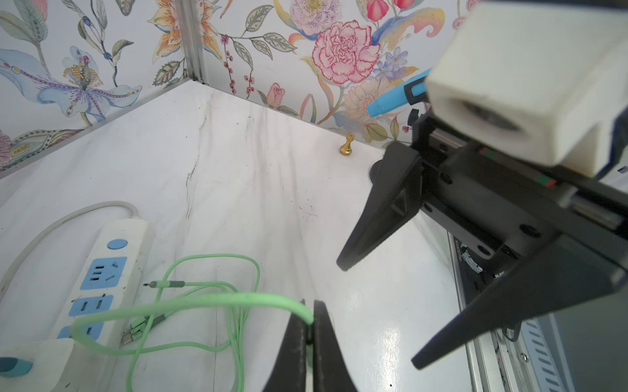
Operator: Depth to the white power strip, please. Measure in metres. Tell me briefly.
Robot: 0.244 m.
